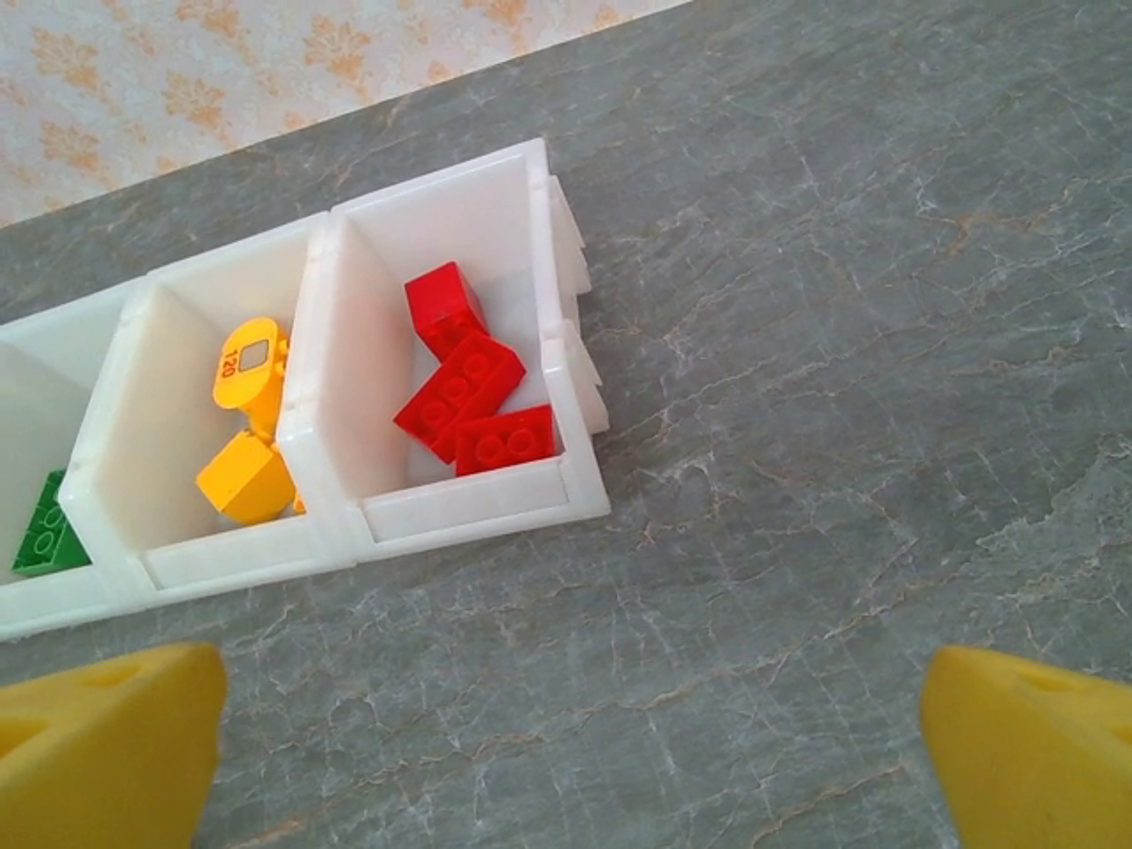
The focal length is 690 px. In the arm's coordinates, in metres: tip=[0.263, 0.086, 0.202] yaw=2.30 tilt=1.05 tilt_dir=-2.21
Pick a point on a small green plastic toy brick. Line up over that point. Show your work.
Small green plastic toy brick: at (48, 549)
Where the gripper would land: (755, 782)
Gap right in the picture ~ -0.367 m
Gap up in the picture ~ 0.123 m
Picture right, in the arm's axes = (cos(yaw), sin(yaw)) = (cos(2.30), sin(2.30)) = (-0.666, 0.746)
Picture up, in the arm's axes = (-sin(yaw), cos(yaw)) = (-0.746, -0.666)
Move = gap right * picture right + gap up * picture up = -0.367 * (-0.666, 0.746) + 0.123 * (-0.746, -0.666) = (0.153, -0.356) m
Goal = tip + move = (0.263, 0.086) + (0.153, -0.356) = (0.416, -0.270) m
Distance to move = sqrt(0.153**2 + (-0.356)**2) = 0.387 m
Lined up already (within 0.02 m)? 0.387 >= 0.02, so no
